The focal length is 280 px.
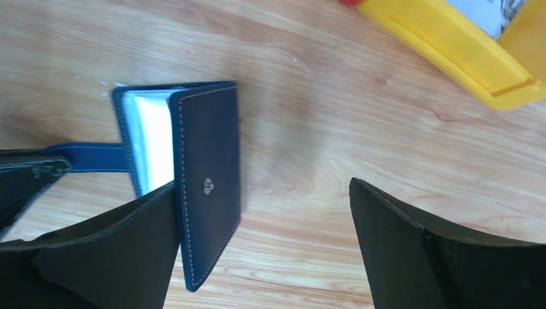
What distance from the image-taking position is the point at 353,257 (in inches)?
9.78

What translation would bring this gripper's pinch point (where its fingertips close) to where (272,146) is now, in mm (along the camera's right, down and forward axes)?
(7, -23, 55)

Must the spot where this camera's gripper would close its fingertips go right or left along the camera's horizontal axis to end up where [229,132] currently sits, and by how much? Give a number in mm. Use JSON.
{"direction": "left", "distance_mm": 20}

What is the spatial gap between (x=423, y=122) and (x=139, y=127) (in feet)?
0.666

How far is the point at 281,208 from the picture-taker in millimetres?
224

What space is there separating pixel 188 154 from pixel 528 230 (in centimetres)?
31.5

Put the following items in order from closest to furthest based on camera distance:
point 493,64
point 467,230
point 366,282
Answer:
1. point 467,230
2. point 493,64
3. point 366,282

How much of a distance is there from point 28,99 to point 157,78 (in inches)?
3.33

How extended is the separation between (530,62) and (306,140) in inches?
5.45

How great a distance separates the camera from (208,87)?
144mm

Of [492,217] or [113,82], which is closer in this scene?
[113,82]

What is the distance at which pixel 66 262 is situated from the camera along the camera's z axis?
61mm

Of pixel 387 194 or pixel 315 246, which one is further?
pixel 315 246

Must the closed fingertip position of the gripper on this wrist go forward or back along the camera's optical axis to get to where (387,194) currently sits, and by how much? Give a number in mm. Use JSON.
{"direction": "back", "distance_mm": 35}

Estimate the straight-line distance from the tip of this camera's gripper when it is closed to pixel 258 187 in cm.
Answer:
6.7

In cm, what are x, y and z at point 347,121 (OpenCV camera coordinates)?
(5.7, -2.3, 20.3)

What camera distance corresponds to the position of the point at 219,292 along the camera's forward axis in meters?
0.249

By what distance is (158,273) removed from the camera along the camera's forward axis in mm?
110

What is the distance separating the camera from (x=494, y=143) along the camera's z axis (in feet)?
0.722

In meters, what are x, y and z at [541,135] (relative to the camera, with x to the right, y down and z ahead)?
(0.219, -0.014, 0.221)

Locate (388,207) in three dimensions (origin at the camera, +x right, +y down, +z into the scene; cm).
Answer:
(4.4, 2.0, 10.2)

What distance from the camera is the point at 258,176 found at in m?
0.212

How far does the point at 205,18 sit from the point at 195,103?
7.5cm

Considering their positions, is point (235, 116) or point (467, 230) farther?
point (235, 116)

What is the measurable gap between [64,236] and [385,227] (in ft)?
0.340

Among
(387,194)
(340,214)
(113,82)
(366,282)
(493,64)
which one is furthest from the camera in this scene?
(366,282)

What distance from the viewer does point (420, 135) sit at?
0.695 ft
